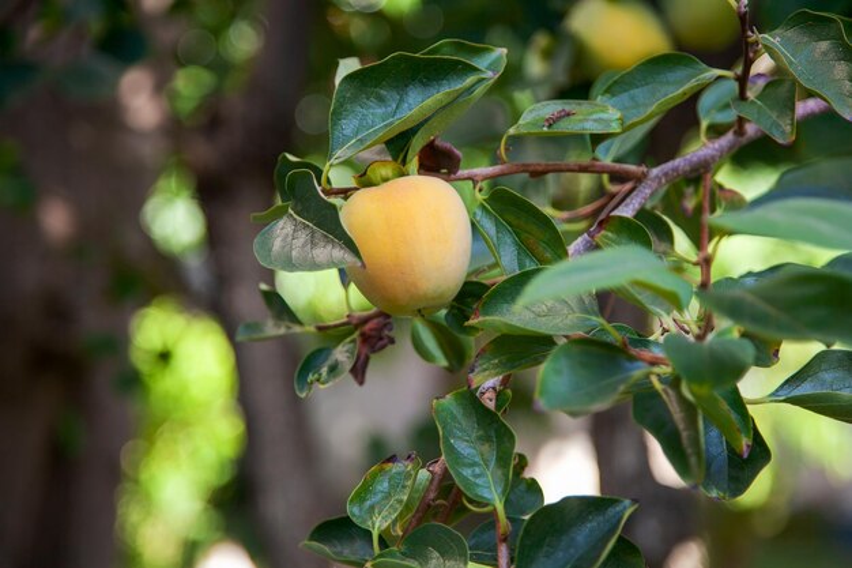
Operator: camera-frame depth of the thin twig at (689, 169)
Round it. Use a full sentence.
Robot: The thin twig at (689, 169) lies at roughly 33in from the camera.
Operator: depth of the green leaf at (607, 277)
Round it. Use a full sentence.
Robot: The green leaf at (607, 277) lies at roughly 22in from the camera.
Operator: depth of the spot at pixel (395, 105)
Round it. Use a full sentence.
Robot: The spot at pixel (395, 105) lies at roughly 30in from the camera.
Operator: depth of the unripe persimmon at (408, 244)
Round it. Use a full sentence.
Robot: The unripe persimmon at (408, 244) lies at roughly 30in from the camera.
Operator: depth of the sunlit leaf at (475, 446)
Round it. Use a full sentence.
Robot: The sunlit leaf at (475, 446) lies at roughly 28in from the camera.
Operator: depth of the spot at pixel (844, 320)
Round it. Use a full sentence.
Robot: The spot at pixel (844, 320) lies at roughly 24in from the camera.
